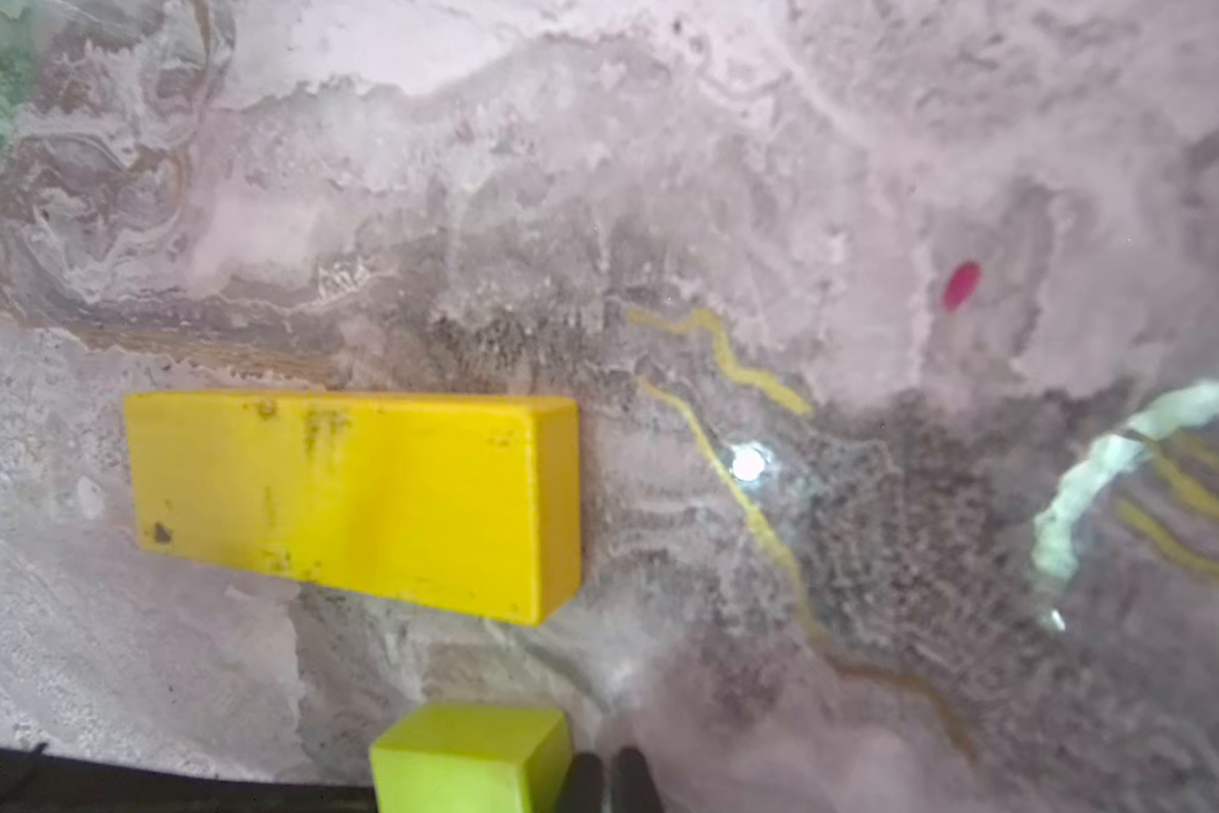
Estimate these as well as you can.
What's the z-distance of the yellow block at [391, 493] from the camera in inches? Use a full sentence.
Looking through the camera, the yellow block at [391, 493] is about 3.6 inches away.

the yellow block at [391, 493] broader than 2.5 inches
no

